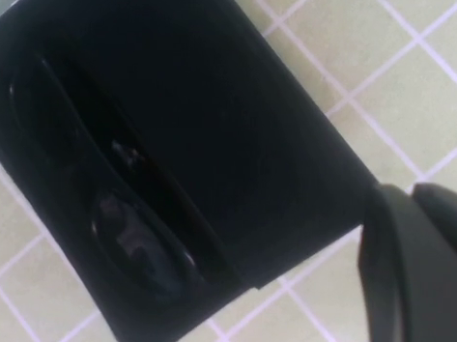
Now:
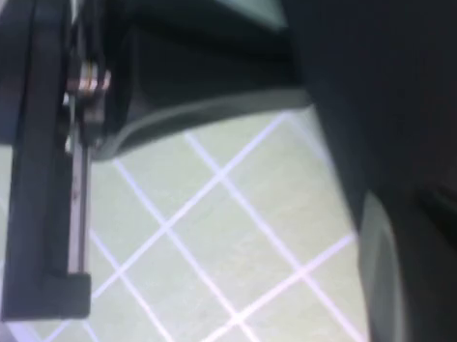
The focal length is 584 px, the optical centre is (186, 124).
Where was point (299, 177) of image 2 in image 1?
out of view
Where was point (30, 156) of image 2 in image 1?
moved
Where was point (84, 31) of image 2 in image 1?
moved
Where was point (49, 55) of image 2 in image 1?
moved
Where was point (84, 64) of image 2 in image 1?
moved
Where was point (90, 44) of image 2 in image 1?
moved
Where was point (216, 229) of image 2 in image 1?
out of view
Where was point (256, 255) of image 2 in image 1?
out of view
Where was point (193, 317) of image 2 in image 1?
out of view
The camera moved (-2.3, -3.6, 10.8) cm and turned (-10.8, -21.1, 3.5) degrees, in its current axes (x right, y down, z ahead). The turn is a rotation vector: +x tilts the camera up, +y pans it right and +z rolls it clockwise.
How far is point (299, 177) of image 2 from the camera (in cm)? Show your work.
Match in image 1: out of view, so can't triangulate
Depth ≈ 22.6 cm
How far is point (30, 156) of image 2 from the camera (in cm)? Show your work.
Match in image 1: it moved, so can't triangulate
Depth ≈ 13.1 cm
